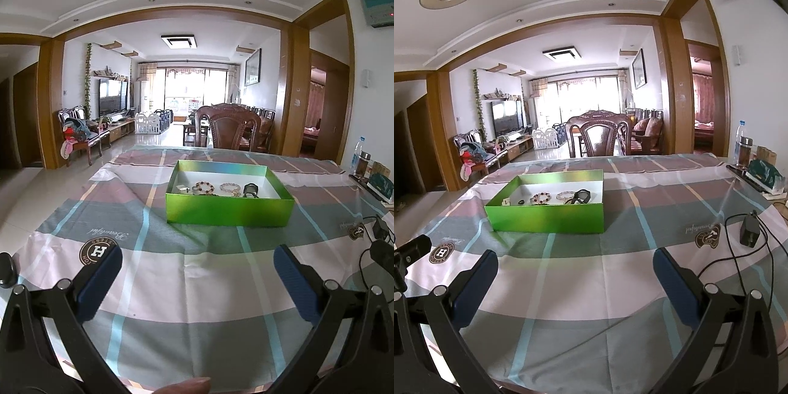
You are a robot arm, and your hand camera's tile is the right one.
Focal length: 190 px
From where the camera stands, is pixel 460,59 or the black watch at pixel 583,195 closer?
the black watch at pixel 583,195
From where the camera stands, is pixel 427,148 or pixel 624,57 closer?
pixel 427,148
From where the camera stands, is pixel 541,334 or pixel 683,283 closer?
pixel 683,283
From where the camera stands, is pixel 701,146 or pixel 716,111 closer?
pixel 716,111
